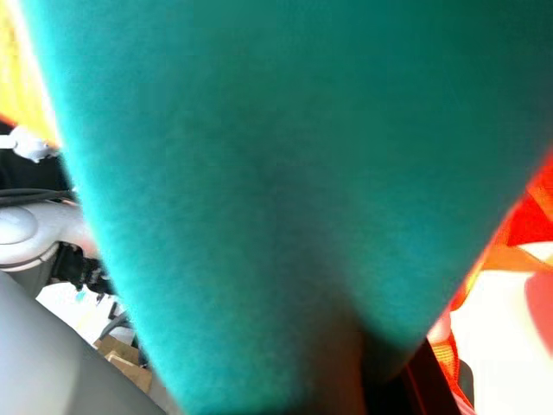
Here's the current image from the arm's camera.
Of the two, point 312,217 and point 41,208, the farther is point 41,208.
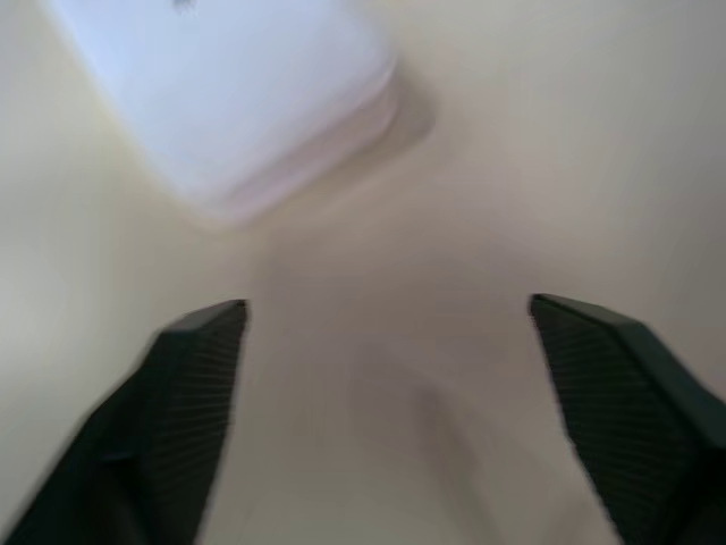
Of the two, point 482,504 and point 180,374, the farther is point 482,504.
